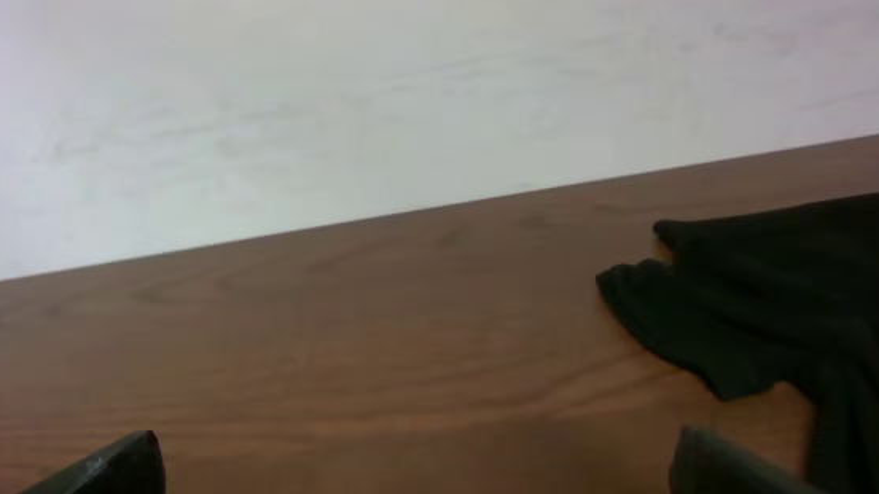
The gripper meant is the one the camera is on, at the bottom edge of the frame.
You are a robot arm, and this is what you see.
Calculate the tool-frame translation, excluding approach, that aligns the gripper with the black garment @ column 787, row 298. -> right: 0.234 meters, then down: 0.072 meters
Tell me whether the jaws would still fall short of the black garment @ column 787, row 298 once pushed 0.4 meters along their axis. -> no
